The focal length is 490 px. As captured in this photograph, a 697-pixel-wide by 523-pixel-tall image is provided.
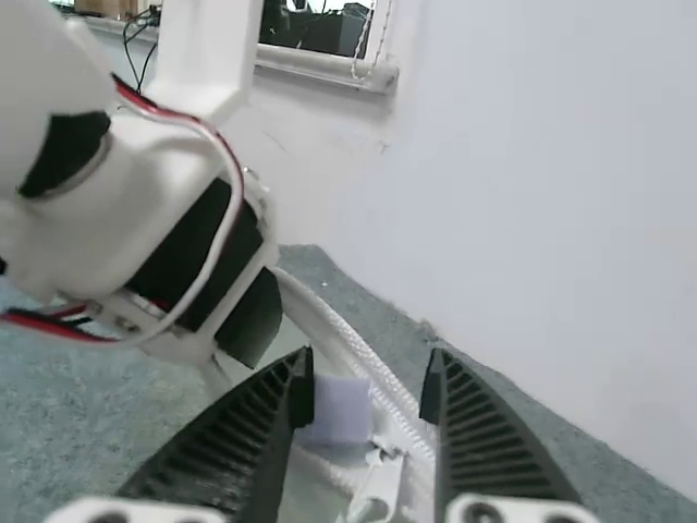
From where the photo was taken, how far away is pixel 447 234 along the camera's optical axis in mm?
583

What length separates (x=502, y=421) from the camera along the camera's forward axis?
0.101 m

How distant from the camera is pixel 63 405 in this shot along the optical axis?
1.098ft

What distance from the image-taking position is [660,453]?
41.7cm

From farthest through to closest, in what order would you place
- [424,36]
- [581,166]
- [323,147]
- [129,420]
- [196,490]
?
[323,147] → [424,36] → [581,166] → [129,420] → [196,490]

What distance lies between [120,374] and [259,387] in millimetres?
308

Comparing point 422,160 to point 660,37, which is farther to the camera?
point 422,160

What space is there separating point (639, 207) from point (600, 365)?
14.7 centimetres

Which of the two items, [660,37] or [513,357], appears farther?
[513,357]

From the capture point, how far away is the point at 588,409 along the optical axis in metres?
0.465

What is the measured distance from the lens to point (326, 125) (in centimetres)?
73.7

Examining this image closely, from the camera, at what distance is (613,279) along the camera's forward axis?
1.454ft

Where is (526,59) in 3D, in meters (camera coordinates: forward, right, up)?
(0.489, 0.166, 0.201)

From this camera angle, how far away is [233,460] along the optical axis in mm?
89

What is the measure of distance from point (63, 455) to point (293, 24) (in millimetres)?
721

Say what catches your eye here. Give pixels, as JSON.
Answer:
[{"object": "small lilac block", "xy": [332, 413]}]

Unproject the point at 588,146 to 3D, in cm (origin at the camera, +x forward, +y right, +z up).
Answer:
(45.2, 21.1, 10.6)

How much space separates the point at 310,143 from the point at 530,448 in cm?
72.1
